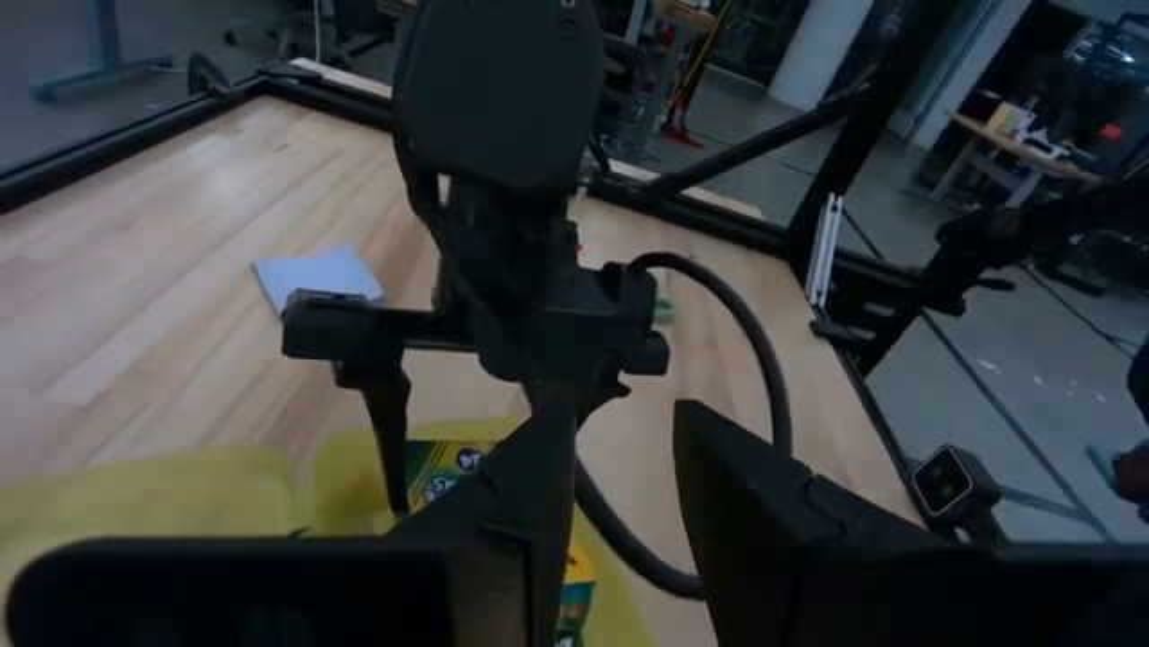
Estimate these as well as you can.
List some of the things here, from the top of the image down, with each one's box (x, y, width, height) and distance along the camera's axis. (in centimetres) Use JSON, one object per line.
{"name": "wooden workbench", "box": [0, 97, 917, 548], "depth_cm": 36.4}
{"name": "yellow cloth", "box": [307, 419, 346, 228], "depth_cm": 31.6}
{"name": "black camera", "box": [912, 444, 90, 84], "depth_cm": 43.6}
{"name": "yellow cloth", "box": [0, 446, 303, 158], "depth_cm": 29.7}

